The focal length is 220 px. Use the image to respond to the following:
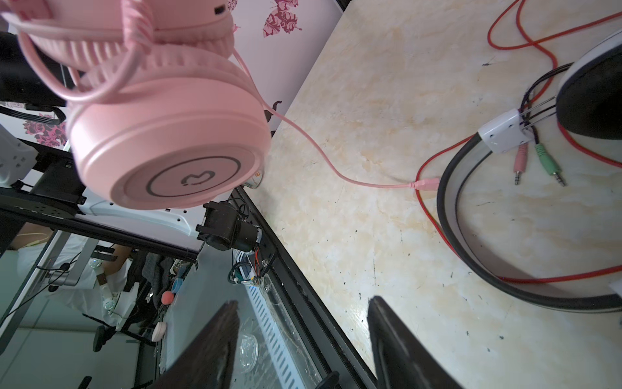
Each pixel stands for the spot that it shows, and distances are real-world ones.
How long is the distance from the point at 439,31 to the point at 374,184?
29.6 cm

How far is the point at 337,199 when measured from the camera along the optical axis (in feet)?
1.366

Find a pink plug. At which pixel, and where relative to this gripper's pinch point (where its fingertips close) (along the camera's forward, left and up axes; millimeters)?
[425, 184], offset (208, -173, 50)

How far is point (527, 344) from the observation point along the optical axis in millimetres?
187

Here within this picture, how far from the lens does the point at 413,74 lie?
1.323ft

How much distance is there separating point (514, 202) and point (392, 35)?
429 millimetres

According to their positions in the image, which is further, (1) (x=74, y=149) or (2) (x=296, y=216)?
(2) (x=296, y=216)

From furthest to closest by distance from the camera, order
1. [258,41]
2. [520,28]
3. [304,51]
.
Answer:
1. [304,51]
2. [258,41]
3. [520,28]

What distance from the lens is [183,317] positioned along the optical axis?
68.3 cm

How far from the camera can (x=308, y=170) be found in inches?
20.59

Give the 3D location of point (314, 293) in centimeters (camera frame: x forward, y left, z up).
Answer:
(37.0, -2.2, -17.4)

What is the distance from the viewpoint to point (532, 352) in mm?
184

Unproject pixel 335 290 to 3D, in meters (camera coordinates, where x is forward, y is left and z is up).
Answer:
(0.342, -0.053, -0.157)

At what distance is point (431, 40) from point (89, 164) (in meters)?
0.517

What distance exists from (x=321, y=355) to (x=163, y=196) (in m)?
0.312

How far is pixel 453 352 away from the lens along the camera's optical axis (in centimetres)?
21.8

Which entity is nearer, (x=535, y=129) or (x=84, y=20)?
(x=84, y=20)

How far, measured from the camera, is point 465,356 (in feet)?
0.693
